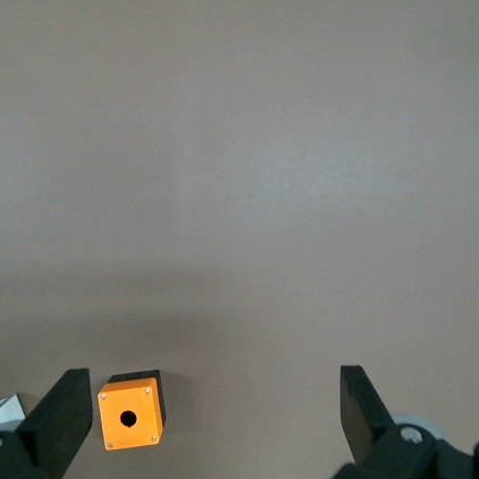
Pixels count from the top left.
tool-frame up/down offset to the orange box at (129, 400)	Down: 22 centimetres.
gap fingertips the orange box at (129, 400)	45 centimetres.
